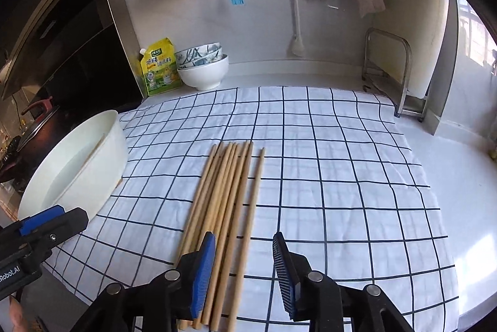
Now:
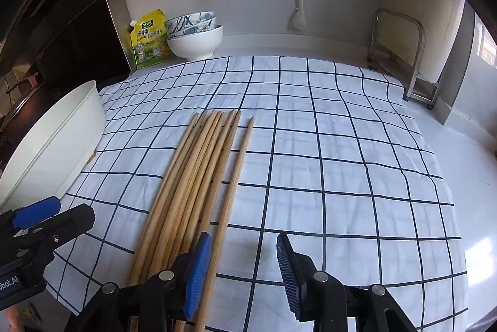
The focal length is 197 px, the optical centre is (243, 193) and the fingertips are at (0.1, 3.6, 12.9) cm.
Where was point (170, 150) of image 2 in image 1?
[196, 178]
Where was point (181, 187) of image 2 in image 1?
[210, 209]
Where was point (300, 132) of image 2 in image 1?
[304, 159]
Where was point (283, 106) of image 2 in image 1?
[288, 136]
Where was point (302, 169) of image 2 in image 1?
[306, 191]
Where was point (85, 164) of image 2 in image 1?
[114, 188]
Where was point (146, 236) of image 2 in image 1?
[183, 250]
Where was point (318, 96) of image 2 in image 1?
[318, 124]
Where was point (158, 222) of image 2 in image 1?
[193, 239]
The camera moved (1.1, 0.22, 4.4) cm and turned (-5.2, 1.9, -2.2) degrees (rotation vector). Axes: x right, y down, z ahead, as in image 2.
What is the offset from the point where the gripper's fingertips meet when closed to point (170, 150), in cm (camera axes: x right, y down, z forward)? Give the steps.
Same point in image 1: (196, 178)
Lens distortion: too large to triangulate
Estimated depth: about 20.2 cm
Right of the camera: about -8.0 cm
Down from the camera: about -4.7 cm
From the fingertips = (right, down, depth) - fingertips = (-8.0, -4.7, 20.2) - (0.1, 3.6, 12.9) = (-8.1, -8.3, 7.3) cm
Between the fingers? no
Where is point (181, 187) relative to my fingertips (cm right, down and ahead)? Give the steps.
Same point in image 1: (210, 209)
Lens distortion: too large to triangulate
Estimated depth: about 16.1 cm
Right of the camera: about -5.3 cm
Down from the camera: about -0.5 cm
From the fingertips = (right, down, depth) - fingertips = (-5.3, -0.5, 16.1) - (0.1, 3.6, 12.9) = (-5.4, -4.1, 3.2) cm
Between the fingers? no
